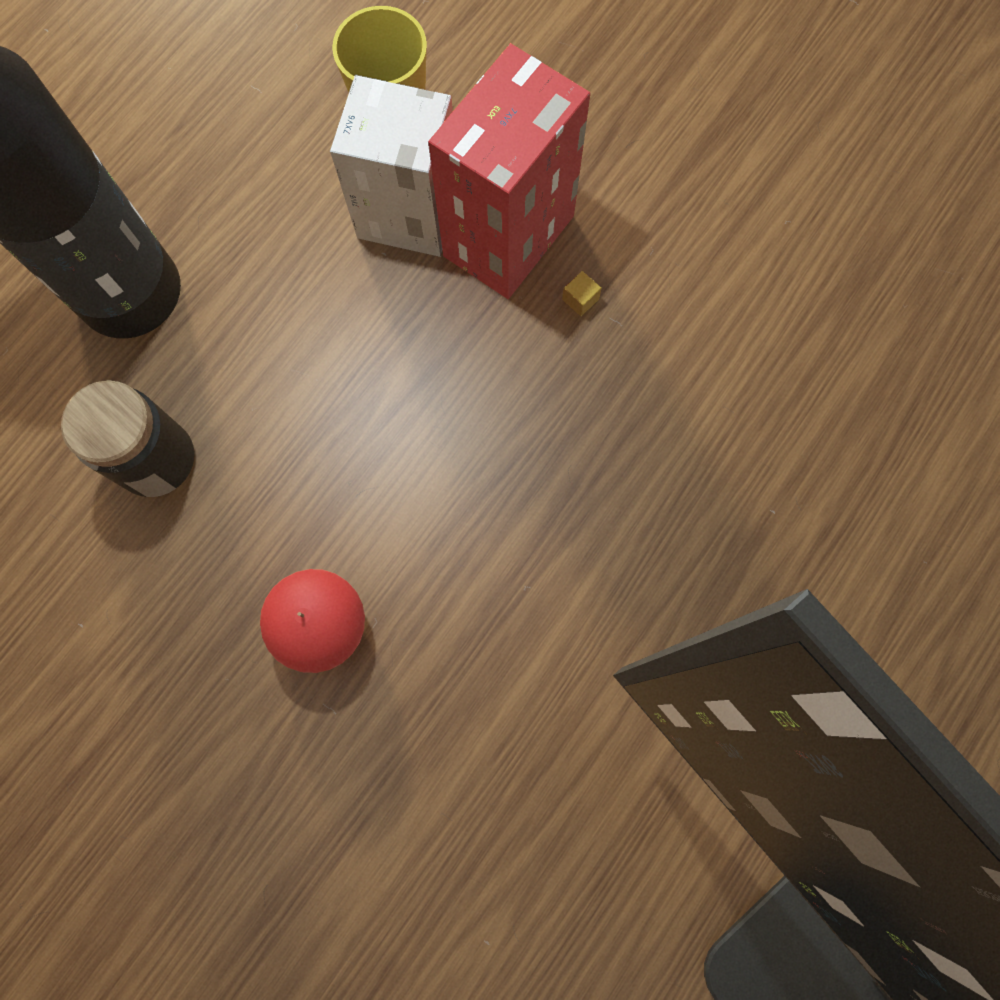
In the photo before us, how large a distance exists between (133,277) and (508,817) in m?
0.486

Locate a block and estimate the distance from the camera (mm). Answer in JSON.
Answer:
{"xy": [581, 293], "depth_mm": 728}

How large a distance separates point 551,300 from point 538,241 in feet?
0.166

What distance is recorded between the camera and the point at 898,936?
1.245ft

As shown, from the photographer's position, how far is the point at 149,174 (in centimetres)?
78.0

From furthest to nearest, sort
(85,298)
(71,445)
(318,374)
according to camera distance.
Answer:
(318,374), (85,298), (71,445)

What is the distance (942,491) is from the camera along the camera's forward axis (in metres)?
0.710

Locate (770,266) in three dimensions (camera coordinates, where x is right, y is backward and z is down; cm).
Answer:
(22.5, -75.6, -19.4)

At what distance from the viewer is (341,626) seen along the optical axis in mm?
630

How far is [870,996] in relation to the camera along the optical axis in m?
0.618

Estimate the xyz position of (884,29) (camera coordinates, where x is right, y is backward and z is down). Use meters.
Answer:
(0.342, -0.808, -0.419)

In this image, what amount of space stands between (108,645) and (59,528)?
0.102 m

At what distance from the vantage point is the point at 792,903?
63.2cm

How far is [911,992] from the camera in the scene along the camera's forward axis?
1.476 ft

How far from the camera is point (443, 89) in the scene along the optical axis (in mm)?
797

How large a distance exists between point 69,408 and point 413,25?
384 mm

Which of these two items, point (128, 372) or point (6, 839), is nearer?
point (6, 839)

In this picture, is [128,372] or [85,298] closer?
[85,298]
